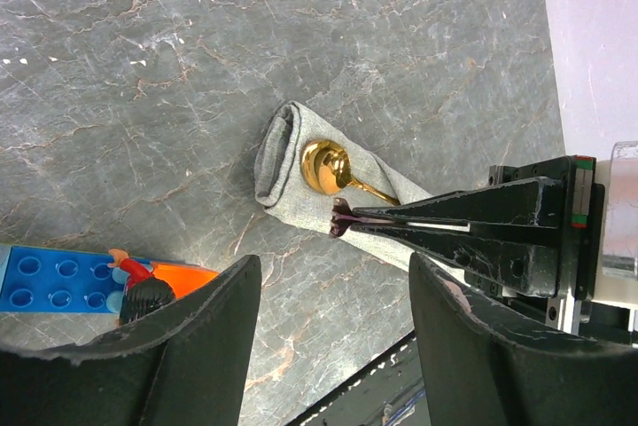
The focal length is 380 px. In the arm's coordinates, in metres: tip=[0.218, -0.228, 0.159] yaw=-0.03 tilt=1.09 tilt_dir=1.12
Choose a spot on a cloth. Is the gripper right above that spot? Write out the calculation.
Cloth: at (299, 206)
Where the gripper would land: (202, 251)
Gap right in the picture ≈ 0.065 m
Gap up in the picture ≈ 0.033 m
Picture right, in the arm's axes = (cos(yaw), sin(yaw)) = (cos(-0.03), sin(-0.03)) = (1.000, -0.030)
Picture up, in the arm's axes = (-sin(yaw), cos(yaw)) = (0.030, 1.000)
Move = gap right × picture right + gap up × picture up = 0.065 × (1.000, -0.030) + 0.033 × (0.030, 1.000) = (0.066, 0.031) m
New position = tip + move = (0.218, -0.228) + (0.066, 0.031) = (0.284, -0.197) m
Distance to move = √(0.066² + 0.031²) = 0.073 m
Lined up (within 0.02 m)? 0.073 ≥ 0.02, so no
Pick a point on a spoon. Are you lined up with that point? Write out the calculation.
Spoon: at (325, 161)
Where the gripper would land: (202, 251)
Gap right in the picture ≈ 0.078 m
Gap up in the picture ≈ 0.065 m
Picture right, in the arm's axes = (cos(yaw), sin(yaw)) = (cos(-0.03), sin(-0.03)) = (1.000, -0.030)
Picture up, in the arm's axes = (-sin(yaw), cos(yaw)) = (0.030, 1.000)
Move = gap right × picture right + gap up × picture up = 0.078 × (1.000, -0.030) + 0.065 × (0.030, 1.000) = (0.080, 0.063) m
New position = tip + move = (0.218, -0.228) + (0.080, 0.063) = (0.298, -0.165) m
Distance to move = √(0.080² + 0.063²) = 0.102 m
Lined up (within 0.02 m)? 0.102 ≥ 0.02, so no
